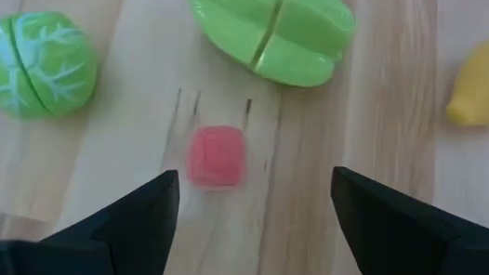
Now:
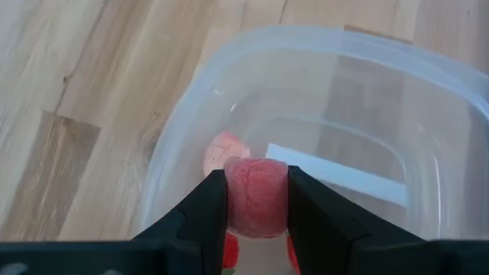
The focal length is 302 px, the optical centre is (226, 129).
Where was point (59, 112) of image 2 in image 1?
out of view
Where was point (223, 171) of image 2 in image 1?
on the gripper
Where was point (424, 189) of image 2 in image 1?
out of view
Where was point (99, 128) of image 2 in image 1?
out of view
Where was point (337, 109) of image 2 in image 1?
out of view
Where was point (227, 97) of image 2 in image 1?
out of view
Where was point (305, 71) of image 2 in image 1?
out of view
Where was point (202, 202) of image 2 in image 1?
on the gripper
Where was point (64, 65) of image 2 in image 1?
out of view
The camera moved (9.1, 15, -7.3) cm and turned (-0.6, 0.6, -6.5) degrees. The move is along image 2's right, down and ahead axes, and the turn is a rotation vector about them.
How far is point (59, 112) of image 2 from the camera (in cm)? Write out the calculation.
Match in image 1: out of view, so can't triangulate
Depth by eye: about 18.9 cm
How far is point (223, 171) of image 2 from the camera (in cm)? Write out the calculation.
Match in image 1: it moves with the camera, so can't triangulate
Depth by eye: about 10.4 cm
